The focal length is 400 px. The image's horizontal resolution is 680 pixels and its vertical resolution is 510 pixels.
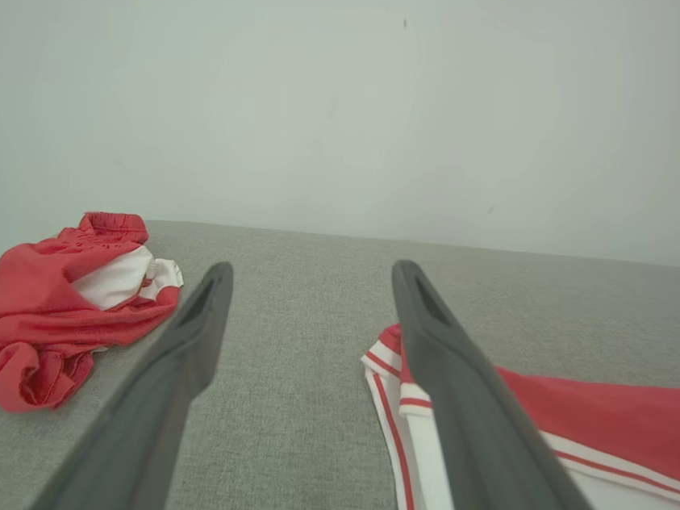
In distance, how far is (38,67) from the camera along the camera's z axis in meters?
0.52

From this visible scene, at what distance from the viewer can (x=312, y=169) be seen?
597 millimetres

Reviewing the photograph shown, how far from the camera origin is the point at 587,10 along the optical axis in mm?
527

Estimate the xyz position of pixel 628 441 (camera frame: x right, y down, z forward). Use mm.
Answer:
(165, 107, 231)

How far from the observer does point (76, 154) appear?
1.875 ft

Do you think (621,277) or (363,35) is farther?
(363,35)

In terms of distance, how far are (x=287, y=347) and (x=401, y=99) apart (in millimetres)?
418

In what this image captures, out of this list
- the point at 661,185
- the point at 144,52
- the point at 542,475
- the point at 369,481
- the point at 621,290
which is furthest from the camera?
the point at 661,185

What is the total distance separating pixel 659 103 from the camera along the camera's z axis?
1.901 feet

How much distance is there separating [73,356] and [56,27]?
0.51 meters

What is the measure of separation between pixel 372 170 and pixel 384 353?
375 mm

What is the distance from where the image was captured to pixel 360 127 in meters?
0.57

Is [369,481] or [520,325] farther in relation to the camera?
[520,325]

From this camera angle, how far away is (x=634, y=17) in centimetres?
53.2

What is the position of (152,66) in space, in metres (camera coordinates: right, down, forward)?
(-0.260, -0.262, 0.528)

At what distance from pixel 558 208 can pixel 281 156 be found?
0.44 m

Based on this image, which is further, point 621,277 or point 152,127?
point 152,127

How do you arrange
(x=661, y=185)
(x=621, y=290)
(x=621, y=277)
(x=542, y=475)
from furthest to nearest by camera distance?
(x=661, y=185)
(x=621, y=277)
(x=621, y=290)
(x=542, y=475)

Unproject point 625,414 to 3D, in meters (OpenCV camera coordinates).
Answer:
(0.172, 0.096, 0.244)

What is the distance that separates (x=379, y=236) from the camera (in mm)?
648

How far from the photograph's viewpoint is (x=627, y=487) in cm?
21.2

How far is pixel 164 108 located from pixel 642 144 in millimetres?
697

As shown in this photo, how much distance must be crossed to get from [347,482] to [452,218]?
0.50m
